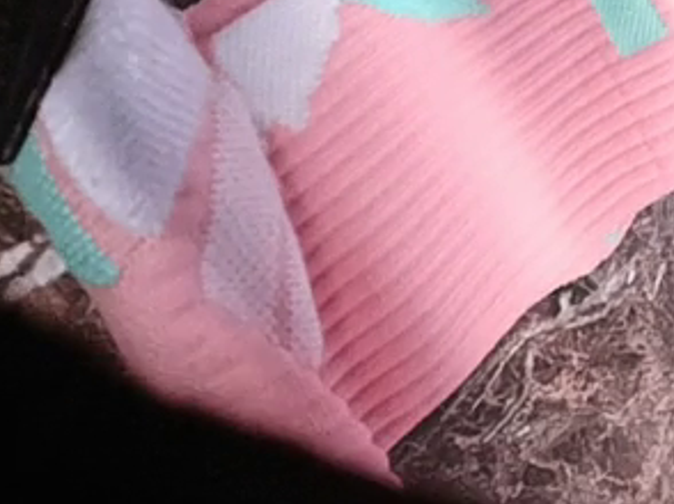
### I'd like to know the distance between the spot at pixel <386, 145> and the spot at pixel <512, 166>.
1) 0.031 m
2) 0.020 m
3) 0.049 m
4) 0.076 m
1) 0.031 m

### How far away does the spot at pixel <262, 427> sit from the point where this was shot?
1) 0.109 m
2) 0.173 m
1) 0.109 m

### what depth is the spot at pixel <331, 60> at
1) 0.291 m
2) 0.408 m
3) 0.147 m
4) 0.207 m
3) 0.147 m

### What's nearer the camera in this picture, the spot at pixel <386, 145> or the spot at pixel <179, 392>?
1) the spot at pixel <386, 145>
2) the spot at pixel <179, 392>
2) the spot at pixel <179, 392>

### i need the depth for the spot at pixel <512, 166>
1) 0.165 m
2) 0.100 m
1) 0.165 m

### How far from the spot at pixel <331, 60> is the spot at pixel <404, 379>?
1) 0.026 m
2) 0.063 m
3) 0.040 m
2) 0.063 m

### Guess how far the spot at pixel <406, 209> is from the lens.
1) 0.300 m
2) 0.153 m
3) 0.590 m
2) 0.153 m

### How far is the spot at pixel <179, 392> located from the spot at pixel <262, 427>?
0.013 m.

